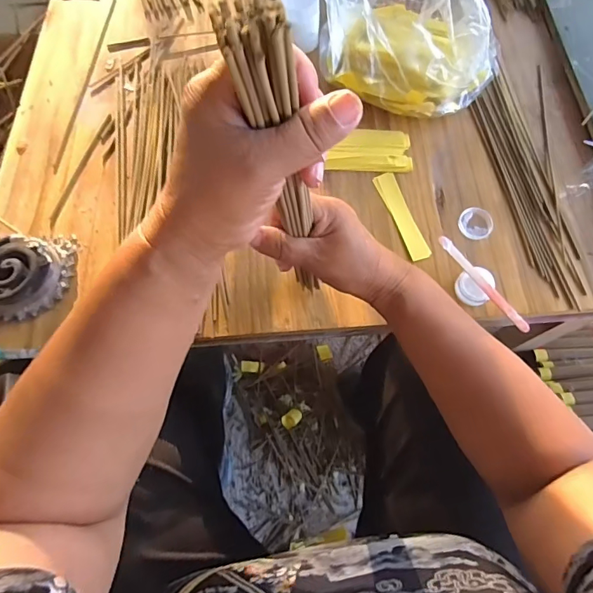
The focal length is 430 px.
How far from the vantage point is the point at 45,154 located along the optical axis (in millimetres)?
505

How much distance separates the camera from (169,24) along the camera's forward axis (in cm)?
56.4

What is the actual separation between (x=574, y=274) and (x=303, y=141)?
0.398m

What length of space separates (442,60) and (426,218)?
0.577 ft

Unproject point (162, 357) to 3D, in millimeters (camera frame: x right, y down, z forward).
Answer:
(-73, 31, 258)

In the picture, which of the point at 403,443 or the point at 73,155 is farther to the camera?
the point at 73,155

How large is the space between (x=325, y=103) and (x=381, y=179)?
32.4cm

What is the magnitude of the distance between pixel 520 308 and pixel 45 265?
0.474m

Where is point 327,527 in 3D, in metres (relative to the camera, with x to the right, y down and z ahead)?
(0.058, 0.374, 0.772)

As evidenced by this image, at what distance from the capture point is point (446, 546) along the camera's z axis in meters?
0.282

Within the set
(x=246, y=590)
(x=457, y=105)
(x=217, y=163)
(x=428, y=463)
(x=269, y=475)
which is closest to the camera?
(x=217, y=163)

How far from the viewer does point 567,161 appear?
479 mm

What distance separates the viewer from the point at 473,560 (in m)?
0.264

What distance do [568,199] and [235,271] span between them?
1.274ft

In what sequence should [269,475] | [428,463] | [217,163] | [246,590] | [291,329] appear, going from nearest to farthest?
[217,163], [246,590], [428,463], [291,329], [269,475]

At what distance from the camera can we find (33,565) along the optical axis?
0.226m

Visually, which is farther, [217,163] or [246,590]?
[246,590]

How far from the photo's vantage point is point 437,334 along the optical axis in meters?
0.310

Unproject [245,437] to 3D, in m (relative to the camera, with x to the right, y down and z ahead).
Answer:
(-0.085, 0.242, 0.823)

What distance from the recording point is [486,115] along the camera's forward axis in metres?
0.508

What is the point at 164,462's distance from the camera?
1.376ft

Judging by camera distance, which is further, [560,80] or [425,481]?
[560,80]

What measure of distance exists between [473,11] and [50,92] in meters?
0.521
